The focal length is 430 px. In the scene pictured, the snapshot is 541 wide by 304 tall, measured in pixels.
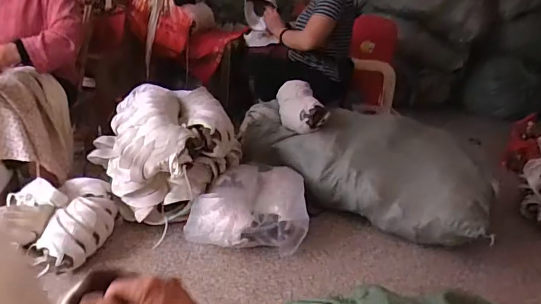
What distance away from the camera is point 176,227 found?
132.2 centimetres

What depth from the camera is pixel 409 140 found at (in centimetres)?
147.9

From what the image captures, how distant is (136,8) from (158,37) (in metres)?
0.16

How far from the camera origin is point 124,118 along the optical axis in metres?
1.31

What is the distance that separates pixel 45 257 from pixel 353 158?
94.0 centimetres

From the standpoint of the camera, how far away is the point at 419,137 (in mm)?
1492

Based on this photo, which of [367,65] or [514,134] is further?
[367,65]

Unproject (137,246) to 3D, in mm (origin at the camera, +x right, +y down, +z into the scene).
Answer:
(-393, 277, 1253)

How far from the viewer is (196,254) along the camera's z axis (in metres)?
1.24

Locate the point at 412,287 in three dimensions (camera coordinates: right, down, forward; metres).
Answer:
(0.394, 0.376, 1.177)

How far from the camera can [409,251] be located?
1313mm

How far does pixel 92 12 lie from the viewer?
1611 millimetres

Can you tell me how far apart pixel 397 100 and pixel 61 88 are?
1839 millimetres

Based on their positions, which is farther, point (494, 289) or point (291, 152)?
point (291, 152)

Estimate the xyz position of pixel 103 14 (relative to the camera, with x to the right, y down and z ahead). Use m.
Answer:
(-0.647, -0.533, 1.652)

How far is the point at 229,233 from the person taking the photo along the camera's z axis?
3.916 feet

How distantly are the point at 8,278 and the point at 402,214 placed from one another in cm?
122.9

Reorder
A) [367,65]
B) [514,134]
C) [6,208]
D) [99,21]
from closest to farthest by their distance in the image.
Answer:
[6,208], [99,21], [514,134], [367,65]

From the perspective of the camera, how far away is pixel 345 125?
1464 mm

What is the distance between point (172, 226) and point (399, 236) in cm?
71.3

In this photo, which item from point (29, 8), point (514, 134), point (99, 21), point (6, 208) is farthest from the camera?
point (514, 134)

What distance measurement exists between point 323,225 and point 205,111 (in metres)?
0.55

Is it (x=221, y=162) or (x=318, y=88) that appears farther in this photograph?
(x=318, y=88)
